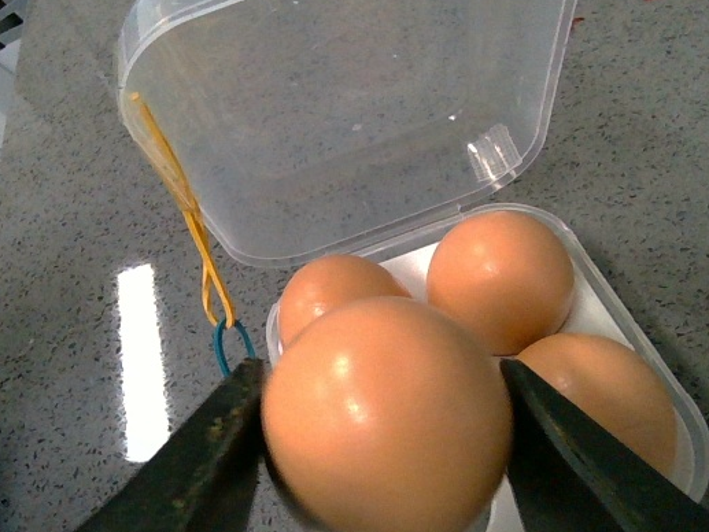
- Could you estimate how far the spot at pixel (52, 237) is from the camera?
- 27.9 cm
- How far is it from the spot at pixel (598, 111) over to the spot at pixel (52, 237)?
- 27.6 cm
- Give the depth of the spot at pixel (173, 492) relative to the camera.
- 6.6 cm
- Checking: how far is the spot at pixel (598, 111) from my camera right now?
- 24.6 cm
- Which of these is closer to the viewer: the spot at pixel (147, 272) or the spot at pixel (309, 516)?
- the spot at pixel (309, 516)
- What's the camera depth reading for the spot at pixel (407, 381)?
- 7.8 cm
- i need the depth for the spot at pixel (351, 355)
- 8.1 cm
- Please determine how far apart the spot at pixel (147, 272) and the spot at pixel (309, 516) are.
- 19.5 cm
